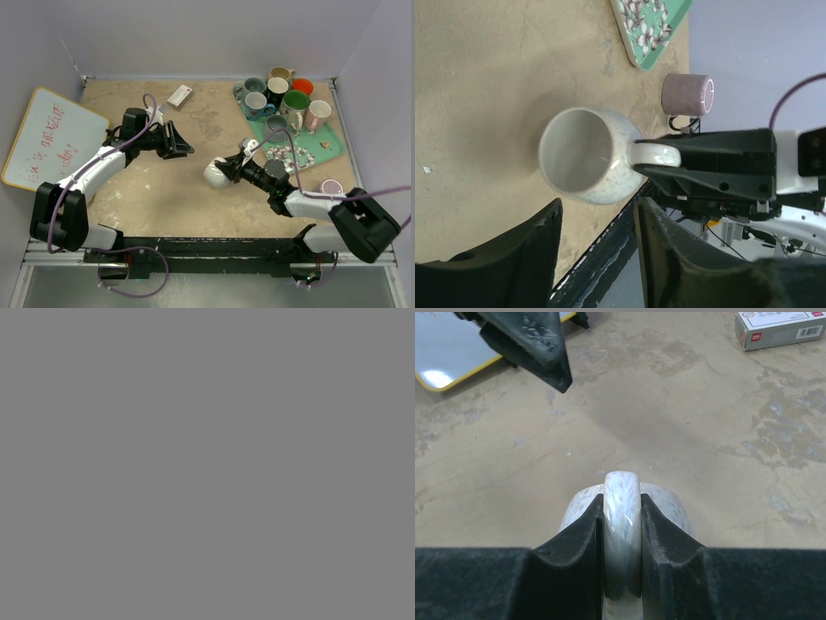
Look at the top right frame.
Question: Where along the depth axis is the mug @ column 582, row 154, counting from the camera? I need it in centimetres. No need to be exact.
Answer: Its depth is about 27cm.

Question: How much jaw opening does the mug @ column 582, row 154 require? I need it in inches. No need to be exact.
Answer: Looks like 4in.

